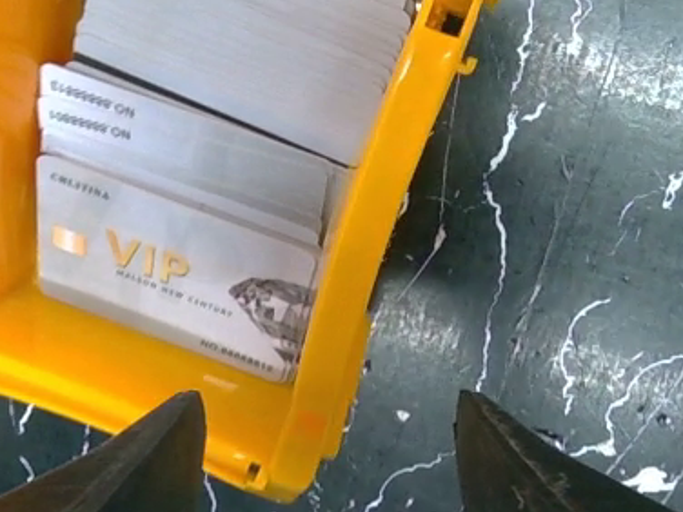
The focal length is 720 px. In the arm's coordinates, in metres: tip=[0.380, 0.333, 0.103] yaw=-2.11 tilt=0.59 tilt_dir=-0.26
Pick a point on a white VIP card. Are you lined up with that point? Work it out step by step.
White VIP card: at (218, 289)
Where the gripper would land: (333, 399)
Gap right in the picture ≈ -0.046 m
Gap up in the picture ≈ 0.006 m
Picture right, in the arm's axes = (cos(yaw), sin(yaw)) = (cos(-2.11), sin(-2.11)) = (-0.513, -0.858)
Picture up, in the arm's axes = (-sin(yaw), cos(yaw)) = (0.858, -0.513)
Move = gap right × picture right + gap up × picture up = -0.046 × (-0.513, -0.858) + 0.006 × (0.858, -0.513) = (0.029, 0.036) m
Target = tip + move = (0.380, 0.333) + (0.029, 0.036) = (0.409, 0.369) m
Distance to move = √(0.029² + 0.036²) = 0.046 m
Lined up (within 0.02 m)? 0.046 ≥ 0.02, so no
